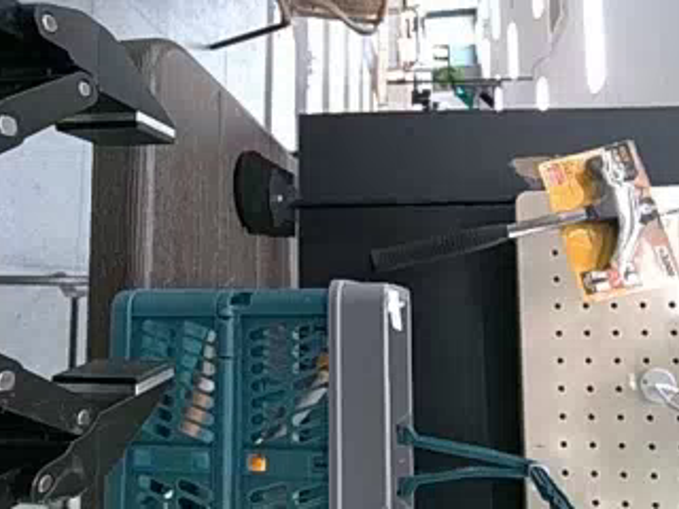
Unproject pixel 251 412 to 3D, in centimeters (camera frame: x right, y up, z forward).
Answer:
(-6.0, -10.9, 32.2)

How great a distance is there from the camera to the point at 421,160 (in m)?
0.553

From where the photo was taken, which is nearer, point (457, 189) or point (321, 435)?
point (321, 435)

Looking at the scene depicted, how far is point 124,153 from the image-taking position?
0.327 meters

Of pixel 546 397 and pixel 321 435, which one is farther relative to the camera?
pixel 546 397

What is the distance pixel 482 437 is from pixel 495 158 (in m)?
0.327

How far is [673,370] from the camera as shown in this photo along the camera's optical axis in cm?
44.9

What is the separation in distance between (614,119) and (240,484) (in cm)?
54.6

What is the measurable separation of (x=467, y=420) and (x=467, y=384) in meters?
0.041

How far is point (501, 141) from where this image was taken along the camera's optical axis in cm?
54.2

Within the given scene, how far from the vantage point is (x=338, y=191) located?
56.5 centimetres

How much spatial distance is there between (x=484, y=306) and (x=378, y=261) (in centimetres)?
16.9

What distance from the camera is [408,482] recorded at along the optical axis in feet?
1.285

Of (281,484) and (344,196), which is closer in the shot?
(281,484)

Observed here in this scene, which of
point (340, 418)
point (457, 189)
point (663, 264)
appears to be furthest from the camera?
point (457, 189)

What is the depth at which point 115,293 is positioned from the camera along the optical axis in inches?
12.99

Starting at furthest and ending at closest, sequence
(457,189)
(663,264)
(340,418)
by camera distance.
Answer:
(457,189)
(663,264)
(340,418)

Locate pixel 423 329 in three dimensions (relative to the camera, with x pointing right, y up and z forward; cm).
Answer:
(9.8, -8.8, 52.9)

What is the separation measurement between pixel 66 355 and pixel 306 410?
101.9 cm

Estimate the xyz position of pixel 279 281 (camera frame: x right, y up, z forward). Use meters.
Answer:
(-0.072, -0.032, 0.562)

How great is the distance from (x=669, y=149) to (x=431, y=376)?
0.382m

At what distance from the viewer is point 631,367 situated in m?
0.457

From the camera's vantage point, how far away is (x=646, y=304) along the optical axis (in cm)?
45.9
